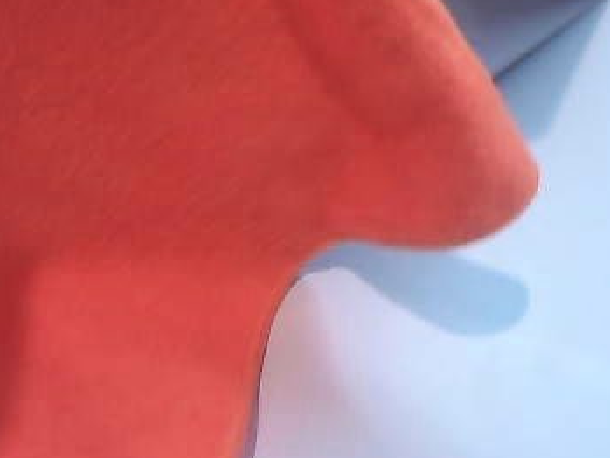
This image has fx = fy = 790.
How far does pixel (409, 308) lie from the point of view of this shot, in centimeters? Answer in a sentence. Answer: Looking through the camera, pixel (409, 308) is about 28.8 centimeters away.
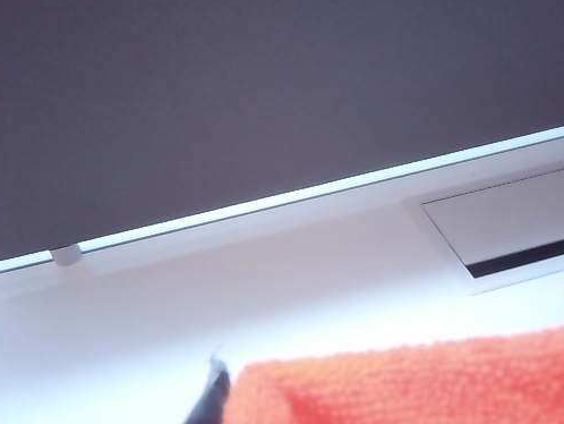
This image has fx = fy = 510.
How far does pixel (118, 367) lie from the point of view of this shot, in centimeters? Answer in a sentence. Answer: Looking through the camera, pixel (118, 367) is about 37.3 centimeters away.
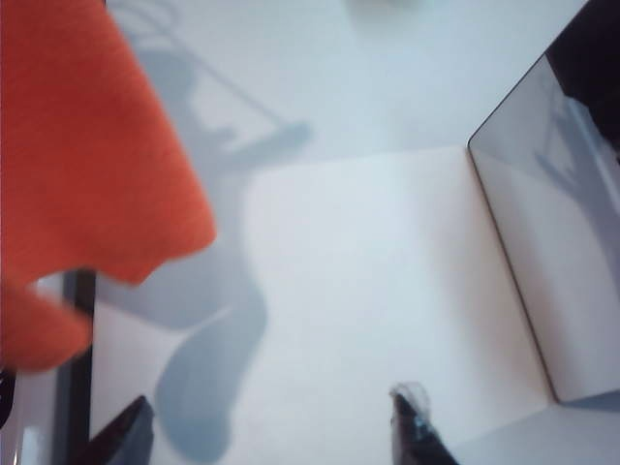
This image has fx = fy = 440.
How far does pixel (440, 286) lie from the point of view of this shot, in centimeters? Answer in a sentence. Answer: Looking through the camera, pixel (440, 286) is about 29.4 centimeters away.
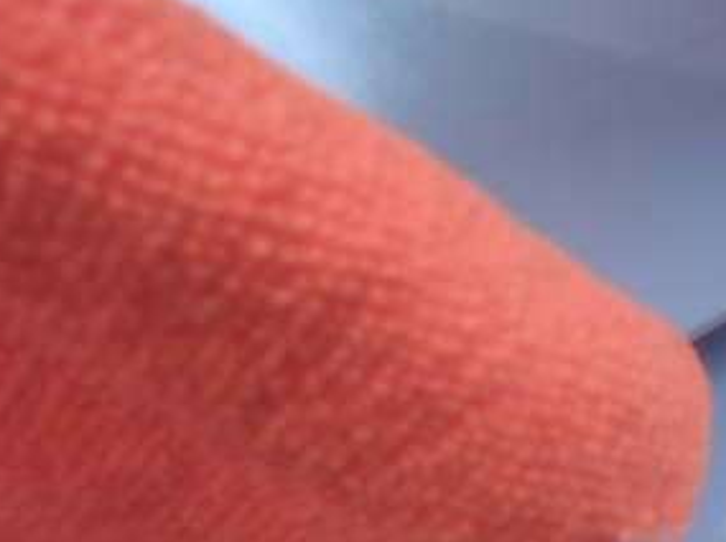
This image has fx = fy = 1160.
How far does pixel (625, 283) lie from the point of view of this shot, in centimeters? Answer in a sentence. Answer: Looking through the camera, pixel (625, 283) is about 18.1 centimeters away.
